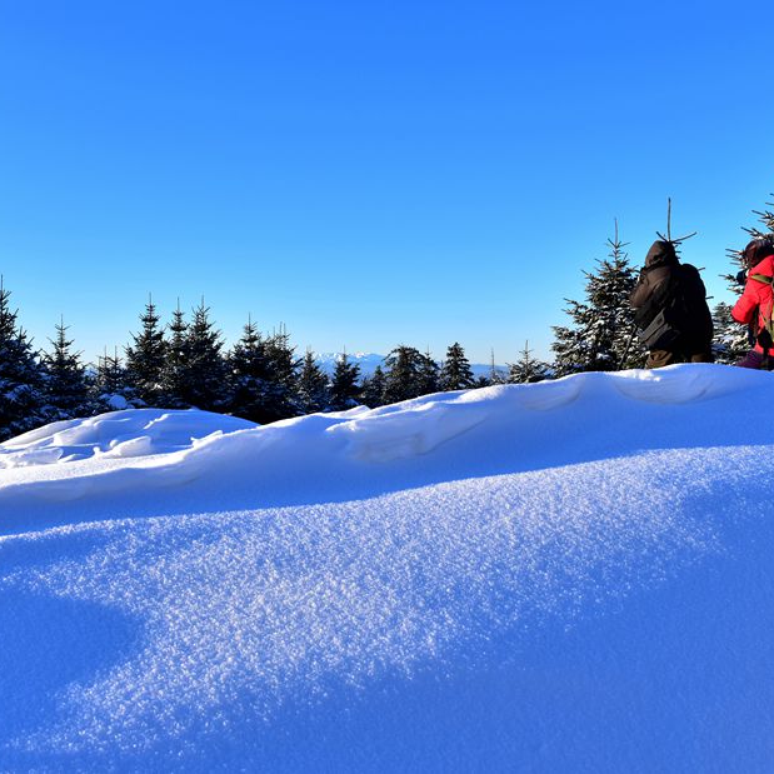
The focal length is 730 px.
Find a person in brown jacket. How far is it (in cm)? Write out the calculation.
Position in the image: (674, 305)
Endpoints: (655, 241), (688, 363)
Size in pixels = √((688 - 655)² + (363 - 241)²) = 126 px
Actual size ≈ 84.9 cm
Depth = focal length × actual size / size in pixels = 730 × 84.9 / 126 = 491.9 cm
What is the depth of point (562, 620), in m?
1.93
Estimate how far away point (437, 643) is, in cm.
187.6
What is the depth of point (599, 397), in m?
3.04
